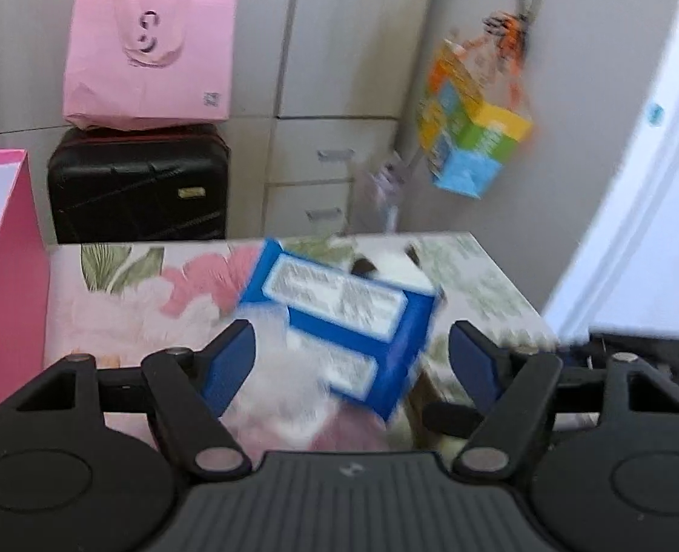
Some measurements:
- How far away does the spot at pixel (507, 406) sit from the point where this was shot?
- about 7.9 cm
- what is distance of the spot at pixel (520, 111) to the camera
- about 72.2 cm
- In three-dimensional space, how far apart are the spot at pixel (208, 447) and the spot at pixel (377, 286)?
- about 21.2 cm
- Between the spot at pixel (208, 447) and the spot at pixel (111, 154), which is further from where the shot was taken?
- the spot at pixel (111, 154)
- Check if the spot at pixel (247, 500) is closer to camera than the spot at pixel (377, 286).
- yes
- How far is the spot at pixel (592, 215) from where the picture was taken?
- about 63.5 cm
- Report the point-to-point distance between the spot at pixel (507, 406) and the spot at pixel (592, 215).
- about 67.8 cm
